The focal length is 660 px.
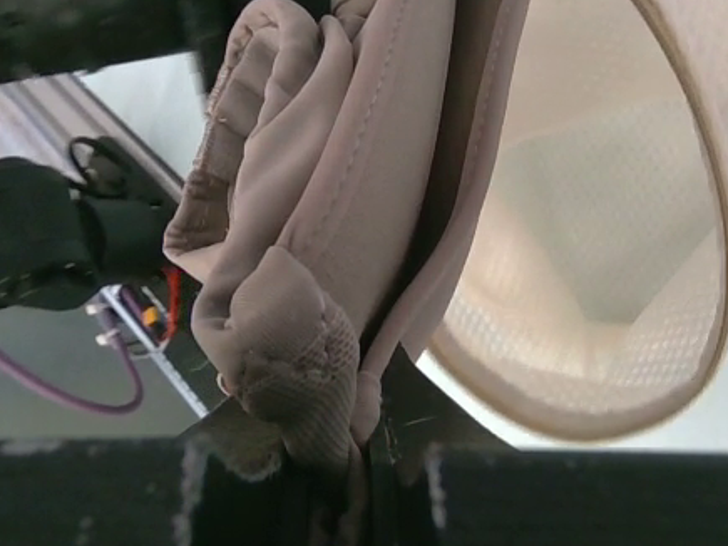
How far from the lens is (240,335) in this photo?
0.266 ft

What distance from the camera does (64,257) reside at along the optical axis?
0.390 meters

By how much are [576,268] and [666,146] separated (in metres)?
0.072

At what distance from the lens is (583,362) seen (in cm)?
32.5

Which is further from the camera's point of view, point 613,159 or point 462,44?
point 613,159

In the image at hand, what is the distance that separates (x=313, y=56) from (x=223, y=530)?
0.093 meters

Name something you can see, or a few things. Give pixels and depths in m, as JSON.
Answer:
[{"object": "bra", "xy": [342, 163], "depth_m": 0.094}]

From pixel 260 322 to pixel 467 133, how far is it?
5.5 centimetres

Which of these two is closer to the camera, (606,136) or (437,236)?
(437,236)

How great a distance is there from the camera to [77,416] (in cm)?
58.6

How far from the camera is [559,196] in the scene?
1.092 feet

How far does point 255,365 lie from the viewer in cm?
8.1

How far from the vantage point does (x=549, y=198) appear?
13.21 inches

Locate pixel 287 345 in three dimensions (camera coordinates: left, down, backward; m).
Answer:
(0.010, 0.009, -0.081)

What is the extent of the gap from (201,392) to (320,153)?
1.356 ft

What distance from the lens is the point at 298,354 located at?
81mm

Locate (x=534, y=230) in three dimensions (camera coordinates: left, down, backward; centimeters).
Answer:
(-8.7, -2.3, -34.0)
